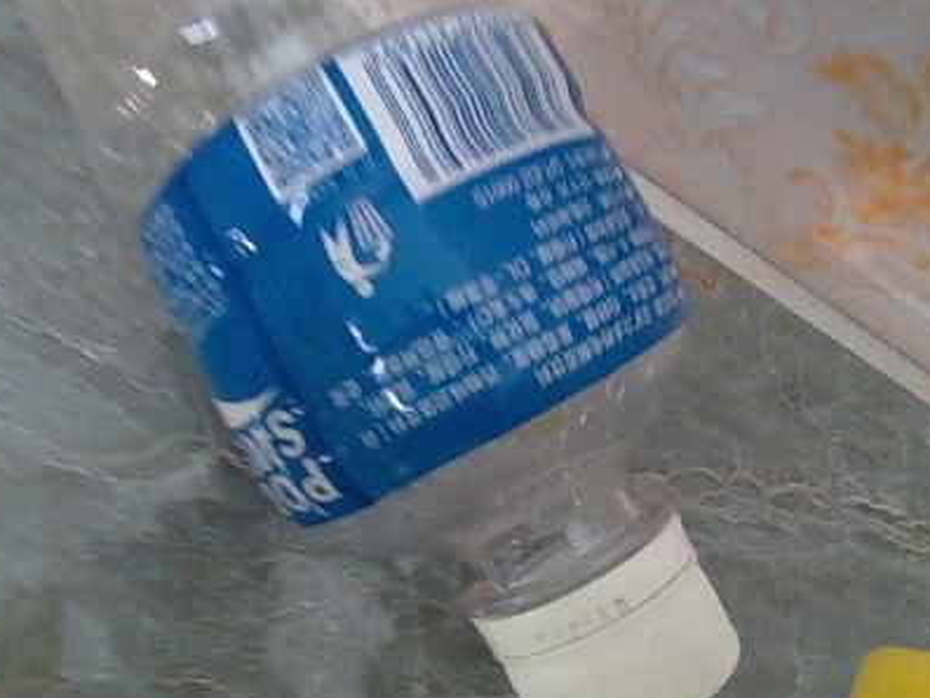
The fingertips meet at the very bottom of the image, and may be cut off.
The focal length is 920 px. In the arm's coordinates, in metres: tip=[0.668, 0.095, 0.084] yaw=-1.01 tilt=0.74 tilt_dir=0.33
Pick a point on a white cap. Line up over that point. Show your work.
White cap: pixel (611, 661)
Spot straight below the gripper: (318, 655)
Offset right in the image ~ 0.029 m
Offset up in the image ~ 0.002 m
Image right, in the arm's axes = (cos(yaw), sin(yaw)) = (cos(-1.01), sin(-1.01)) = (0.532, -0.847)
Image up, in the arm's axes = (-sin(yaw), cos(yaw)) = (0.847, 0.532)
Move = offset right * image right + offset up * image up = 0.029 * (0.532, -0.847) + 0.002 * (0.847, 0.532) = (0.017, -0.023) m
Goal = tip + move = (0.668, 0.095) + (0.017, -0.023) = (0.685, 0.072) m
Distance to move = sqrt(0.017**2 + (-0.023)**2) = 0.029 m
Lined up before moving (within 0.02 m)? 0.029 >= 0.02, so no
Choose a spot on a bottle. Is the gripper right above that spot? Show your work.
Bottle: pixel (414, 271)
Spot straight below the gripper: (318, 655)
Offset right in the image ~ 0.000 m
Offset up in the image ~ 0.044 m
Image right, in the arm's axes = (cos(yaw), sin(yaw)) = (cos(-1.01), sin(-1.01)) = (0.532, -0.847)
Image up, in the arm's axes = (-sin(yaw), cos(yaw)) = (0.847, 0.532)
Move = offset right * image right + offset up * image up = 0.000 * (0.532, -0.847) + 0.044 * (0.847, 0.532) = (0.037, 0.023) m
Goal = tip + move = (0.668, 0.095) + (0.037, 0.023) = (0.705, 0.118) m
Distance to move = sqrt(0.037**2 + 0.023**2) = 0.044 m
Lined up (within 0.02 m)? 0.044 >= 0.02, so no
